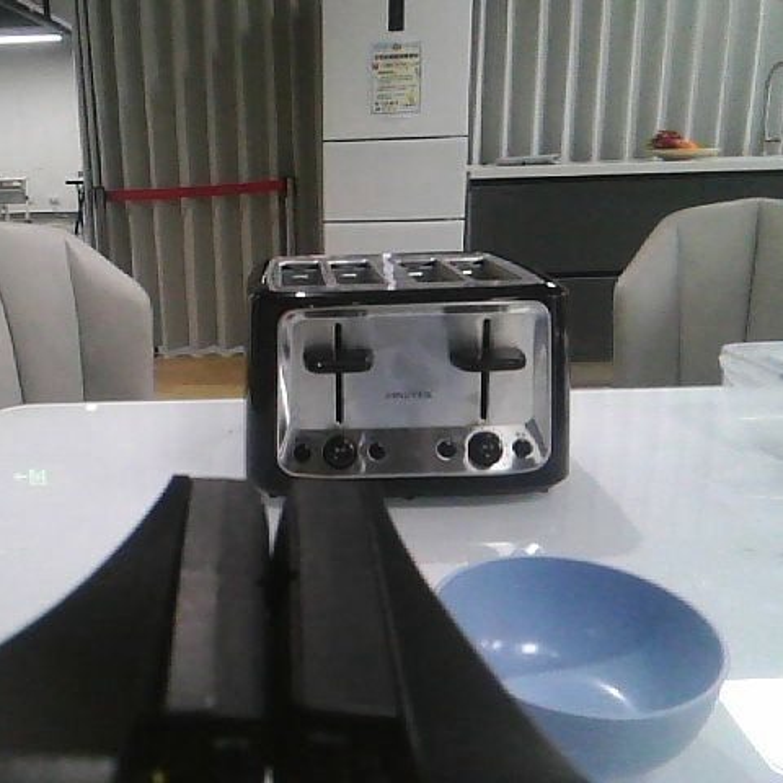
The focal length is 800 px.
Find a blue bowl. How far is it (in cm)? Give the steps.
Location: (609, 661)
Edges: (524, 556), (684, 748)
Apparent size = sqrt((684 - 524)**2 + (748 - 556)**2) = 250 px
True size ~ 12.8 cm
Depth = focal length * true size / apparent size = 800 * 12.8 / 250 = 41.0 cm
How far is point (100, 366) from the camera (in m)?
1.627
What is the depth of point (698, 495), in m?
0.662
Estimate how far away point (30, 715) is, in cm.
6.4
